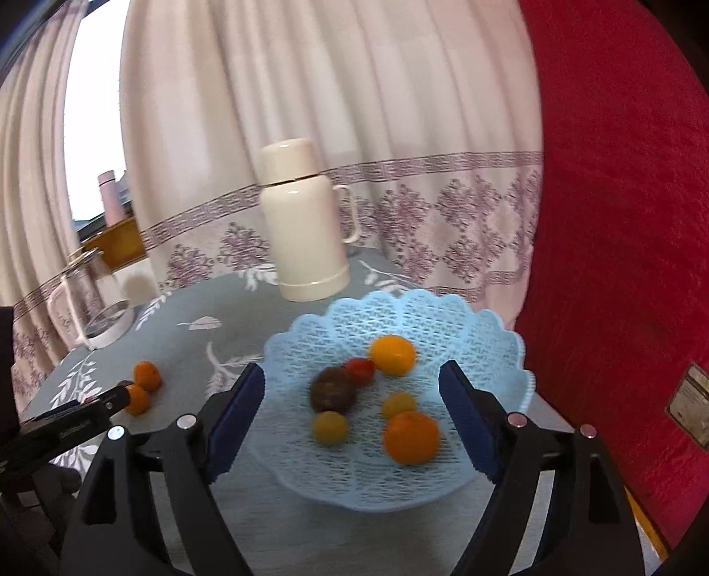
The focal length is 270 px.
**Question:** Checking: how far is the yellow-orange fruit seen at (x=392, y=355) from my camera right now? Round it.
**Answer:** Estimated at 23 cm.

**Question:** What's the distance from my viewpoint to the blue basket seen at (x=443, y=319)? Round it.
**Answer:** I'd estimate 25 cm.

**Question:** Which is at less depth: the point at (x=145, y=272) or the point at (x=392, y=348)?
**Answer:** Pretty sure it's the point at (x=392, y=348).

**Question:** From where the camera is, is the point at (x=316, y=190) the more distant one compared to the point at (x=134, y=186)?
**Answer:** No.

**Question:** From the camera, how far is the point at (x=217, y=213)? Round it.
**Answer:** The camera is 57 cm from the point at (x=217, y=213).

**Question:** Give me the direct distance from the yellow-orange fruit seen at (x=392, y=355) to the blue basket seen at (x=443, y=319). Round it.
**Answer:** About 6 cm, straight-line.

**Question:** Can you measure the point at (x=217, y=213) to the point at (x=370, y=223)? Round it.
**Answer:** The distance is about 38 cm.

